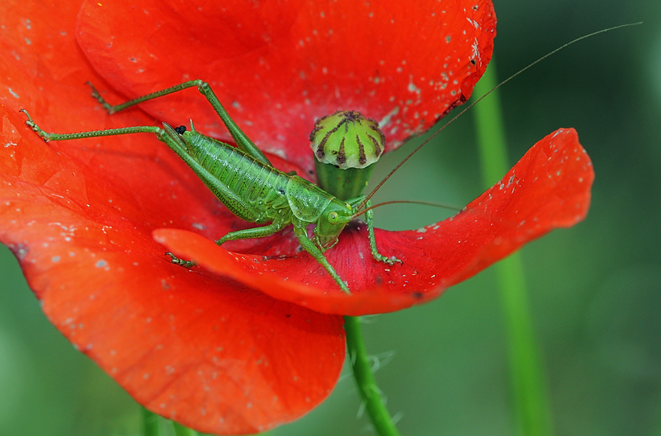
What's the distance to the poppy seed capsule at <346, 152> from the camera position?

4.0 inches

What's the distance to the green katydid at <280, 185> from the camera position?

4.3 inches

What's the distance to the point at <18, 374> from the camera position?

5.2 inches

